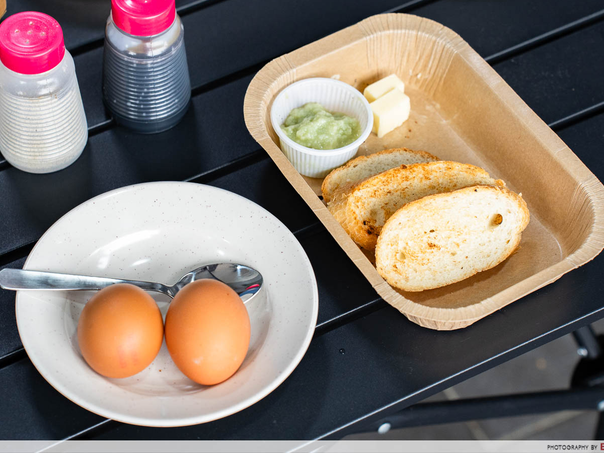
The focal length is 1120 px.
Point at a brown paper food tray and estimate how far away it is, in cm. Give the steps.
Position in the image: (452, 135)
Opposite edges: (316, 41), (579, 264)
Size in pixels = sqrt((579 - 316)^2 + (264 - 41)^2) = 345 px
Actual size ≈ 20.5 cm
Depth = focal length * actual size / size in pixels = 1120 * 20.5 / 345 = 66.6 cm
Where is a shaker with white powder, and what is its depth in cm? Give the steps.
Position in the image: (36, 95)
Opposite edges: (25, 12), (47, 172)
Size in pixels = sqrt((47 - 25)^2 + (172 - 12)^2) = 162 px
Actual size ≈ 8.7 cm
Depth = focal length * actual size / size in pixels = 1120 * 8.7 / 162 = 60.1 cm
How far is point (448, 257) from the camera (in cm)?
61.7
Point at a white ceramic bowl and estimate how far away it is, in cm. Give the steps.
Position in the image: (165, 256)
Opposite edges: (16, 306), (315, 286)
Size in pixels = sqrt((315 - 16)^2 + (306 - 286)^2) = 300 px
Actual size ≈ 15.9 cm
Depth = focal length * actual size / size in pixels = 1120 * 15.9 / 300 = 59.4 cm
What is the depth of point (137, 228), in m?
0.620
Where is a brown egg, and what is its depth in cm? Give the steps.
Position in the image: (207, 330)
Opposite edges: (204, 279), (211, 384)
Size in pixels = sqrt((211 - 204)^2 + (384 - 279)^2) = 105 px
Actual size ≈ 5.2 cm
Depth = focal length * actual size / size in pixels = 1120 * 5.2 / 105 = 55.5 cm
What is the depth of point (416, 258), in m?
0.612
